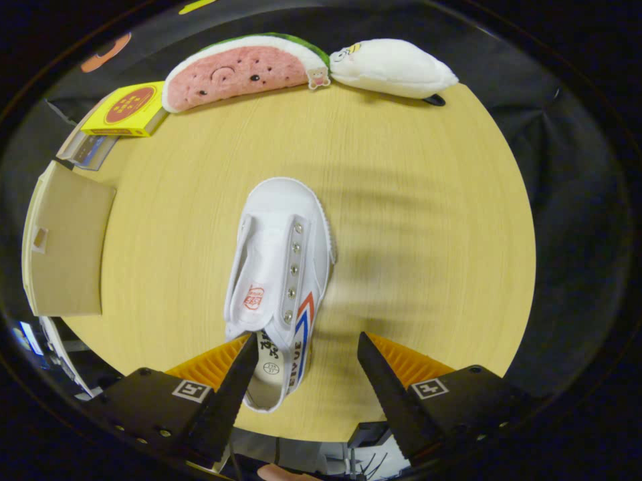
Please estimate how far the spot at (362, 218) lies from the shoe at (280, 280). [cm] 12.0 centimeters
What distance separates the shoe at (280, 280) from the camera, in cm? 15.1 centimeters
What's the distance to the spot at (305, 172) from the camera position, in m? 0.240 meters
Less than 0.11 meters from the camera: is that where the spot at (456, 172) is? No
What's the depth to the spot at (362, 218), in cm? 22.5 centimeters
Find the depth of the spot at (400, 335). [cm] 19.5 centimeters
